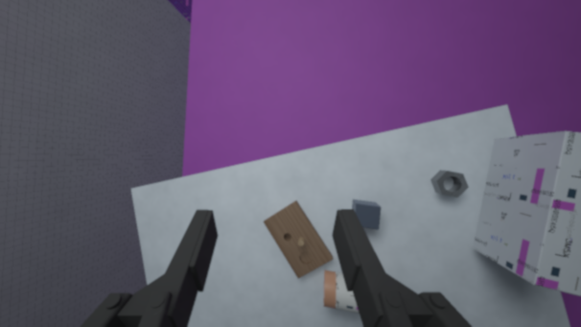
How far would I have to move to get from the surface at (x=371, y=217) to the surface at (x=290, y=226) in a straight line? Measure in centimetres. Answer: 11.6 cm
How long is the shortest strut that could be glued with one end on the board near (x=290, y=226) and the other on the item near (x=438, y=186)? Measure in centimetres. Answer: 17.1 cm
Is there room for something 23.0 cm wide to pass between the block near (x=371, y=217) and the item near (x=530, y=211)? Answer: Nope
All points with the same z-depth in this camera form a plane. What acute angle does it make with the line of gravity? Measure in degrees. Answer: 82 degrees
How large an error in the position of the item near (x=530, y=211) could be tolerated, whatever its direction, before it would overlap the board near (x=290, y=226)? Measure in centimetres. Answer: 18.3 cm
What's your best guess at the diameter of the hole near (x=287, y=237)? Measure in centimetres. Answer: 1.2 cm
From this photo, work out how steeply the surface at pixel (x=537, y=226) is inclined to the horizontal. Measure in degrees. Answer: 90 degrees
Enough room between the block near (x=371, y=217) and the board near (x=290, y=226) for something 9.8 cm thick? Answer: Nope
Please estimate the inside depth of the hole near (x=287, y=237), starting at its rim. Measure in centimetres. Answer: 0.9 cm
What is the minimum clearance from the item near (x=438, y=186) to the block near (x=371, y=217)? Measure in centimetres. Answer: 7.9 cm
